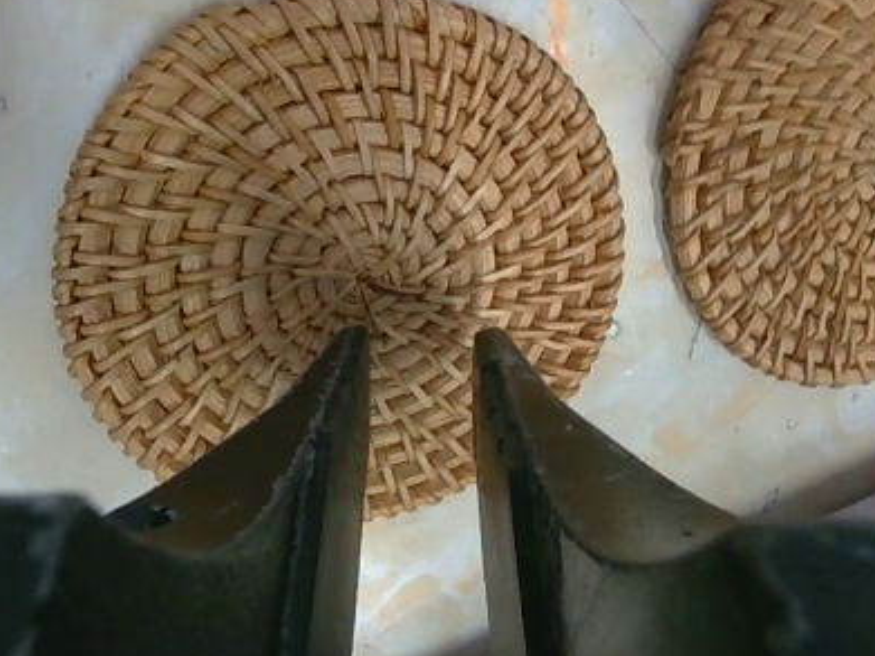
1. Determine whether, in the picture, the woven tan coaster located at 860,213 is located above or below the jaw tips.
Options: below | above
above
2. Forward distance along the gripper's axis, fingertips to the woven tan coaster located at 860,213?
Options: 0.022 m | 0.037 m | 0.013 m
0.037 m
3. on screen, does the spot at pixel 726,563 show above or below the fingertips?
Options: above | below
below
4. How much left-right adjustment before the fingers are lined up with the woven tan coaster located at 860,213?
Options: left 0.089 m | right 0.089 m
right 0.089 m
